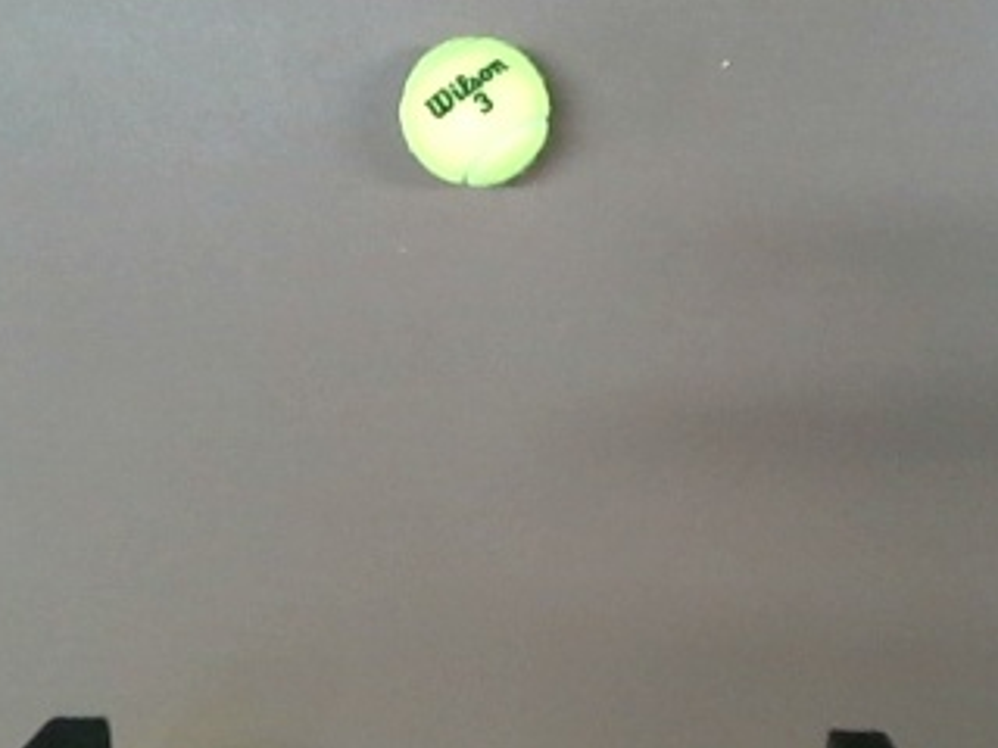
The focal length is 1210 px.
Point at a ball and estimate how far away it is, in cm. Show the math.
Position in the image: (478, 101)
Edge pixels: (400, 112), (550, 112)
Apparent span = 550 - 400 = 150 px
Real span ≈ 6.8 cm
Depth = focal length · real span / apparent span = 1210 · 6.8 / 150 = 54.9 cm
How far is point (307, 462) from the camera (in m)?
0.633
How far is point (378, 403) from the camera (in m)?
0.626
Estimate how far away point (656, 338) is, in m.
0.617
